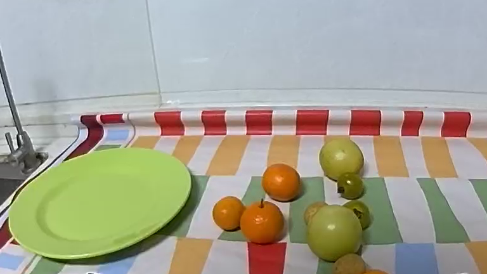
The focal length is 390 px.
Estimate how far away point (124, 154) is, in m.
0.500
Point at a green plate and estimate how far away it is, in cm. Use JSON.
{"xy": [97, 203], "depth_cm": 42.0}
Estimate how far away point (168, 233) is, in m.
0.378
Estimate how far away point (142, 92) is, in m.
0.574
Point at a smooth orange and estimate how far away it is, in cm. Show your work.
Pixel: (262, 223)
Endpoints: (241, 215), (282, 229)
Size in the image = sqrt((282 - 241)^2 + (229 - 215)^2) = 43 px
Real size: about 4.0 cm
Depth = focal length * real size / size in the image = 390 * 4.0 / 43 = 36.3 cm
